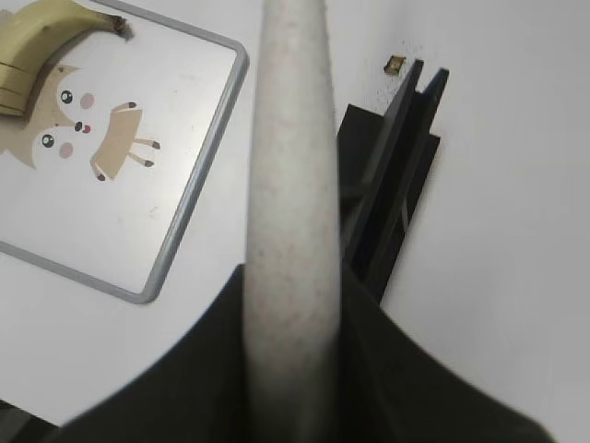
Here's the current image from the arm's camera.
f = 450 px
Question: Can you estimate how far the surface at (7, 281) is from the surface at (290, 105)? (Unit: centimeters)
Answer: About 37.3 cm.

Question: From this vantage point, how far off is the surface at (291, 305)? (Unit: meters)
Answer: About 0.075 m.

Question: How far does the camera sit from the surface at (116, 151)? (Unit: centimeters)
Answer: About 36.4 cm.

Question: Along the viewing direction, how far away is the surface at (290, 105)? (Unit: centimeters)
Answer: About 7.8 cm.

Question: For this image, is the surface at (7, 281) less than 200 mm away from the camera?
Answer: No.

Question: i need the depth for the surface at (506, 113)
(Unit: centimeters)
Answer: About 36.5 cm.

